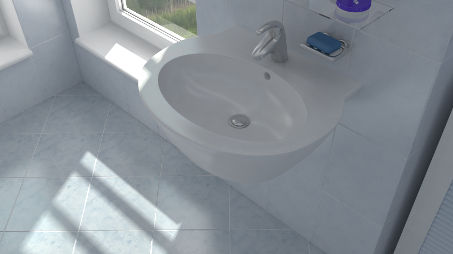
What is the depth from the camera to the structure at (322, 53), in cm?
141.4
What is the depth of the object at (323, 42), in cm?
139.7
